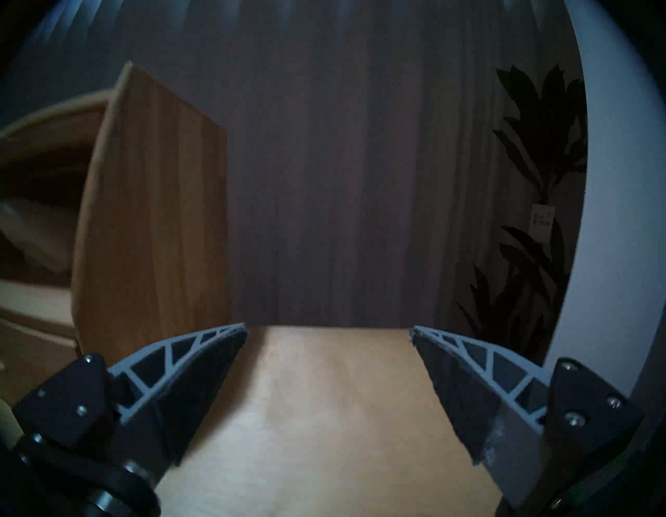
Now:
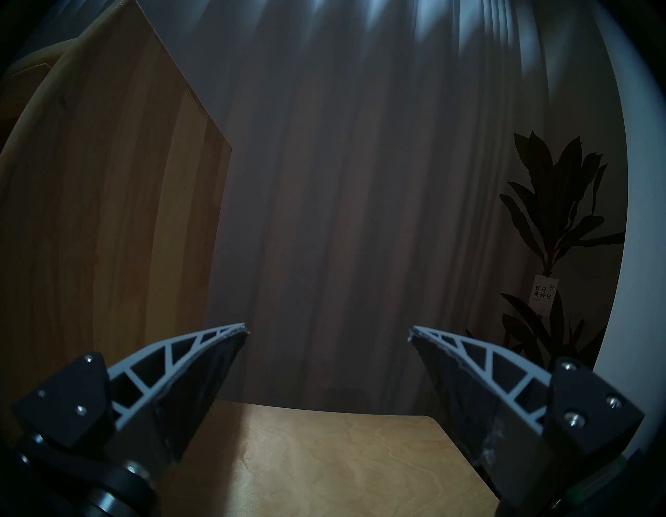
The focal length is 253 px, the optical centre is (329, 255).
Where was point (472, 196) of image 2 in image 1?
[467, 136]
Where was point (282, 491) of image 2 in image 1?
[291, 375]
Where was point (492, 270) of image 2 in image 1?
[497, 206]
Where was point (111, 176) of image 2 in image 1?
[150, 168]
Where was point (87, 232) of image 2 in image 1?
[143, 199]
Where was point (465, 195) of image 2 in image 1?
[460, 136]
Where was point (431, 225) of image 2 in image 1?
[429, 170]
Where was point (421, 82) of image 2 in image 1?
[401, 33]
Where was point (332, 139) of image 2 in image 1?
[323, 103]
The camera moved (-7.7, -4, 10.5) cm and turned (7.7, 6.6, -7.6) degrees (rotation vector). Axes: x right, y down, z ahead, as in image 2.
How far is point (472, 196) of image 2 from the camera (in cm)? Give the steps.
In image 1: (467, 136)
Lens distortion: too large to triangulate
Depth by eye ≈ 98.6 cm
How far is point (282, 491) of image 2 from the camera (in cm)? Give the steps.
In image 1: (291, 375)
Lens distortion: too large to triangulate
Depth by eye ≈ 24.4 cm
